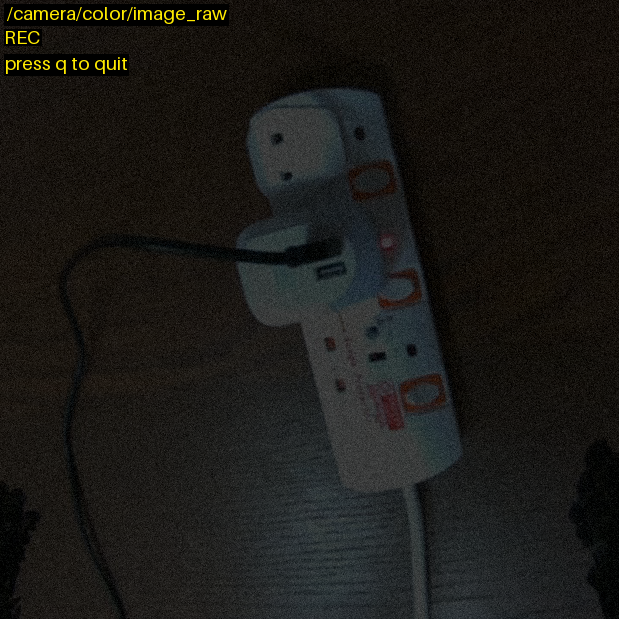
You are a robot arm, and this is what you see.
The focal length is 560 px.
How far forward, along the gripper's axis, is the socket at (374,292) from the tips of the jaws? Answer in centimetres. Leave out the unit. 16.4
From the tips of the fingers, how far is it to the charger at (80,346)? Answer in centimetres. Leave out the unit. 30.0
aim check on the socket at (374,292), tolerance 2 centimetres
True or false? false
